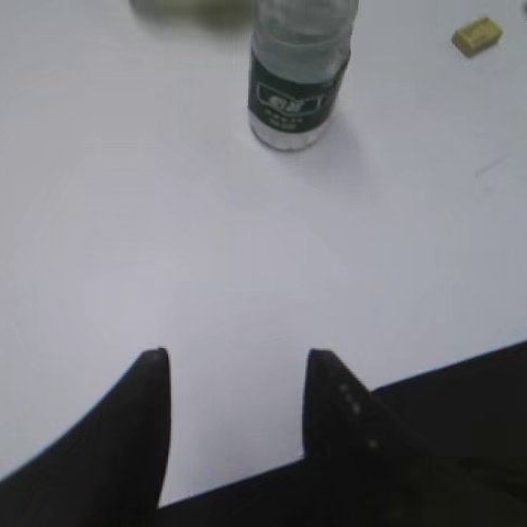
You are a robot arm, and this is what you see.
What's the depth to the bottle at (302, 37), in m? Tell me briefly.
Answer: From where the picture was taken, the bottle at (302, 37) is about 0.30 meters away.
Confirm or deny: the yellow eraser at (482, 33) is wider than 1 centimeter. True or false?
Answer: True
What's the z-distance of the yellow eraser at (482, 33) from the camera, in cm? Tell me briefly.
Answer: Along the camera's viewing axis, the yellow eraser at (482, 33) is 42 centimeters out.
